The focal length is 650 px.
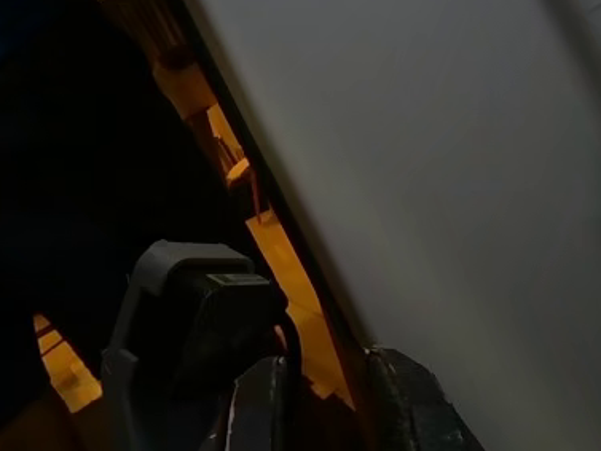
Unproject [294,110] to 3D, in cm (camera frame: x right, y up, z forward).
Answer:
(-0.3, 4.3, 24.4)

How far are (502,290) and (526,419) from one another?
0.056 m

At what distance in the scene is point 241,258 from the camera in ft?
0.740

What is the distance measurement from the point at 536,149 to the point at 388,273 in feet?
0.268

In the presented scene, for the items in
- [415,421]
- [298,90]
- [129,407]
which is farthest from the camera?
[298,90]

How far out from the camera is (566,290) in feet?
0.895

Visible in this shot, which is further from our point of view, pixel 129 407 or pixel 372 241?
pixel 372 241

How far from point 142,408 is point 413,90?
0.521ft

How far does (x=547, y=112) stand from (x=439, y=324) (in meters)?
0.099

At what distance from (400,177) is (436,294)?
4.9 centimetres

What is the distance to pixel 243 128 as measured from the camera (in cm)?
24.7

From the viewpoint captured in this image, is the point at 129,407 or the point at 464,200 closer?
the point at 129,407

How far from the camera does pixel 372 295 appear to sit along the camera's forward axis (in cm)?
25.1

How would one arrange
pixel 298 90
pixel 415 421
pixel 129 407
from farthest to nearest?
pixel 298 90 > pixel 129 407 > pixel 415 421

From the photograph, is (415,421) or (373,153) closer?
(415,421)

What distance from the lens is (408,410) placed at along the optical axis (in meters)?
0.083

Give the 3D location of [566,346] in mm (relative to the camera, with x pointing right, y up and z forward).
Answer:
(112, -52, 273)

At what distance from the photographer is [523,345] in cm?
26.8

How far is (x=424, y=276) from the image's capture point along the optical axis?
25.7 cm

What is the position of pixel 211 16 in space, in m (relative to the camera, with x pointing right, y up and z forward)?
(-0.033, 0.076, 0.238)

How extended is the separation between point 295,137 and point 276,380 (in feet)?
0.525

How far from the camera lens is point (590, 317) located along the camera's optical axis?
27.6 cm

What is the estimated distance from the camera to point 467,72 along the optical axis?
0.862 ft
